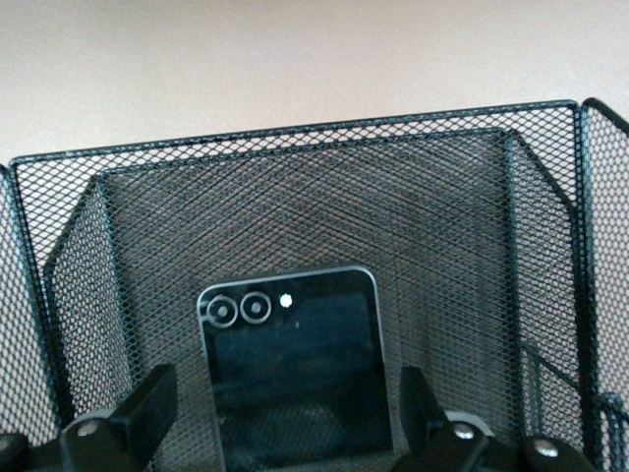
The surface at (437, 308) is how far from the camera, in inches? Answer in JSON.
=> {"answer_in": 9.2}
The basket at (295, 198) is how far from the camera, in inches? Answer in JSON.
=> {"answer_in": 8.8}
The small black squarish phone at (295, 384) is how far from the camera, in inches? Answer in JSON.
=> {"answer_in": 6.0}
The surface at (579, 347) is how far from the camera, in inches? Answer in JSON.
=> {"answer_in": 7.0}
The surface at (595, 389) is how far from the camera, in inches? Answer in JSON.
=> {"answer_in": 6.7}
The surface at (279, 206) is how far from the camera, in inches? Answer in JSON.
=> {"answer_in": 8.8}
